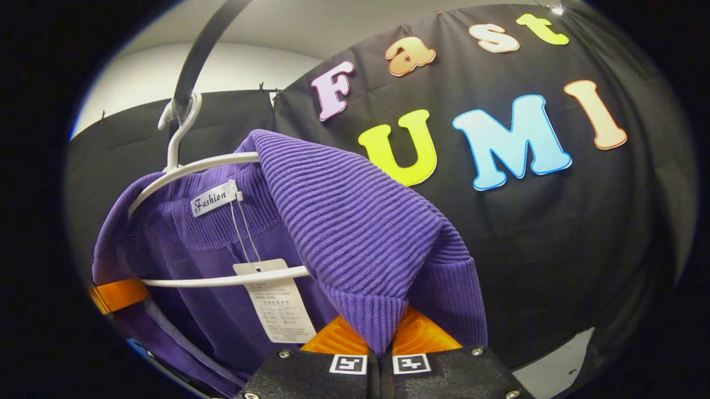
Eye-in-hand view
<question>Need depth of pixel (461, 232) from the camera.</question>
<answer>26.1 in</answer>
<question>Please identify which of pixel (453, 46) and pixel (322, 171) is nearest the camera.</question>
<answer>pixel (322, 171)</answer>
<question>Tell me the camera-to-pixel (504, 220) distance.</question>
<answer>22.3 in</answer>
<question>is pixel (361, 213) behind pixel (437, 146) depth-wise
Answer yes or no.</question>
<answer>no</answer>
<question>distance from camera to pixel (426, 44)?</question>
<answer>26.5 in</answer>
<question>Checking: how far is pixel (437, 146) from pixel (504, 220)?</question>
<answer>15.1 in</answer>
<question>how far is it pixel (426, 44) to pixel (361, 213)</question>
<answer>40.4 in</answer>
